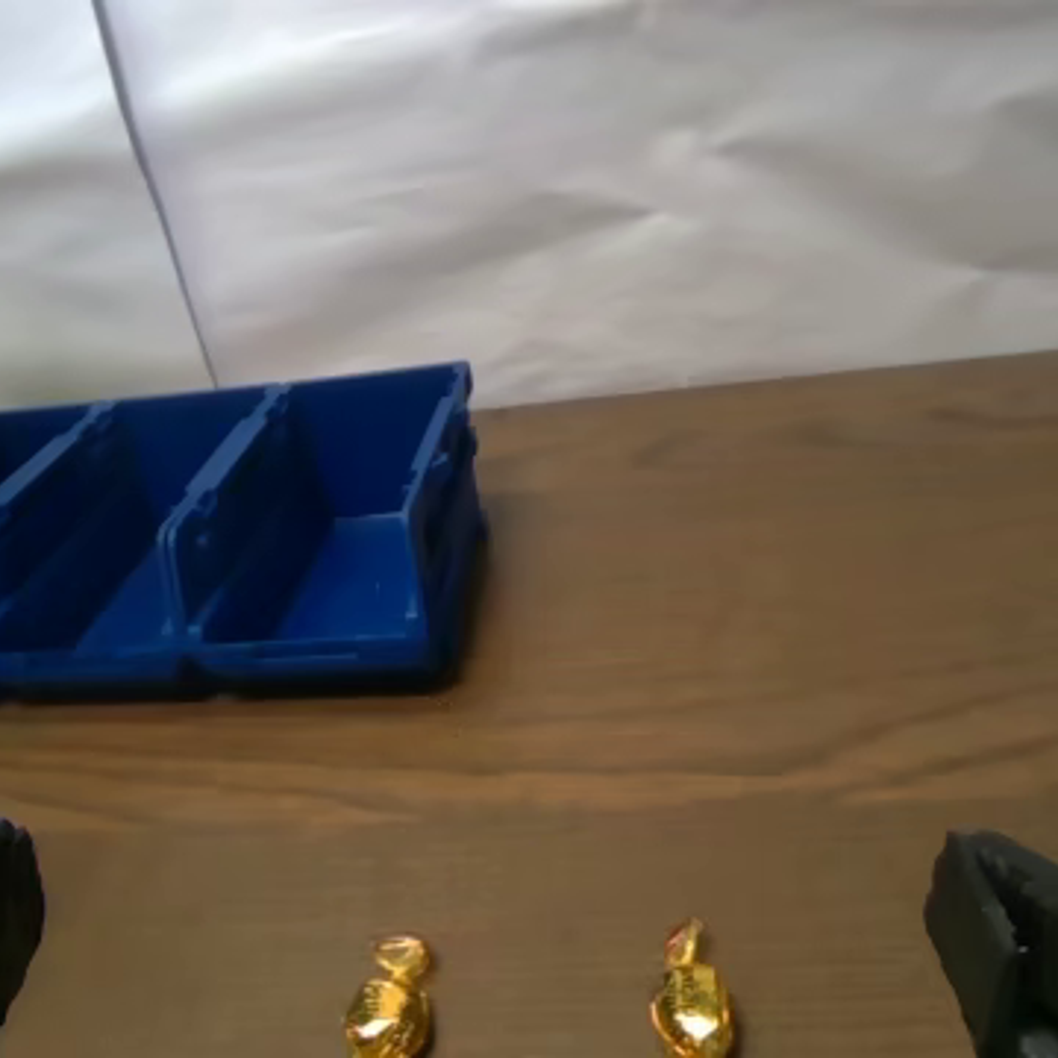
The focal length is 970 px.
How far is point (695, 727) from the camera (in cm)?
34.9
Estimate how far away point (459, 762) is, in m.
0.351
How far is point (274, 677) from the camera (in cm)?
37.8
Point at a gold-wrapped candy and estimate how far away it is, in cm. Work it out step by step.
Location: (692, 1015)
Edge pixels: (653, 997), (723, 986)
Apparent size = sqrt((723 - 653)^2 + (997 - 986)^2) = 71 px
Actual size ≈ 1.8 cm
Distance = focal length * actual size / apparent size = 970 * 1.8 / 71 = 24.6 cm
